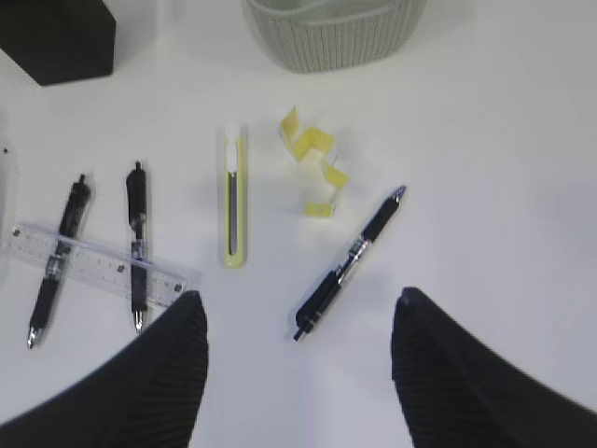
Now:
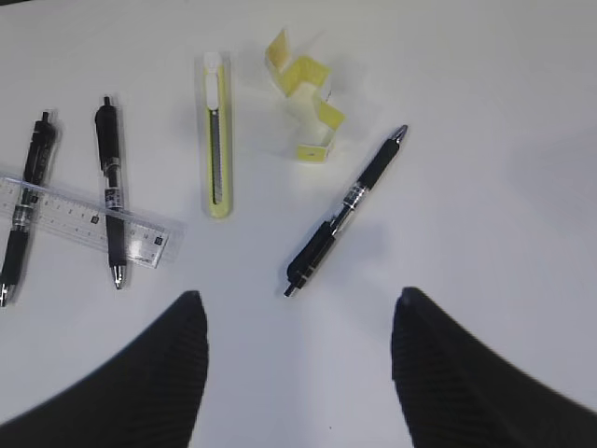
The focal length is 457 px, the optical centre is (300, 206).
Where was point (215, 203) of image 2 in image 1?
[231, 253]
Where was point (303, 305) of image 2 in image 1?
[311, 351]
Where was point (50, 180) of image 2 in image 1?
[82, 234]
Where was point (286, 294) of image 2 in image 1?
[295, 338]
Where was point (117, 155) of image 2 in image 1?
[144, 211]
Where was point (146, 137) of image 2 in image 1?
[171, 196]
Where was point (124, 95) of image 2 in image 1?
[152, 160]
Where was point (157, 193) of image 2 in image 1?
[178, 246]
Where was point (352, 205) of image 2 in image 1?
[356, 256]
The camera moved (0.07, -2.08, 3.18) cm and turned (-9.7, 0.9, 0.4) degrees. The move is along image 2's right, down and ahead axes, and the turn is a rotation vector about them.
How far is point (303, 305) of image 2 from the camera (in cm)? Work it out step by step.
In image 1: (311, 351)
Lens distortion: small
Corrected for the turn = (311, 351) rotated by (9.7, -0.9, -0.4) degrees = (304, 269)
Shift in y = 269 − 305 = -36 px
Pixels from centre = 269 − 206 = 63 px
Depth = (focal length × move down − pixels from centre × move ahead) / shift = (457 × (-2.08) − 63 × 3.18) / (-36) = (-950.56 − 200.34) / (-36) = -1150.9 / (-36) = 32.0 cm
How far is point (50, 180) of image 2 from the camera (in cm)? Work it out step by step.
In image 1: (82, 234)
Lens distortion: small
Corrected for the turn = (82, 234) rotated by (9.7, -0.9, -0.4) degrees = (72, 158)
Shift in x = 72 − 50 = 22 px
Pixels from centre = 72 − 300 = -228 px
Depth = (focal length × move right − pixels from centre × move ahead) / shift = (457 × 0.07 − (-228) × 3.18) / 22 = (31.99 − (-725.04)) / 22 = 757.03 / 22 = 34.4 cm
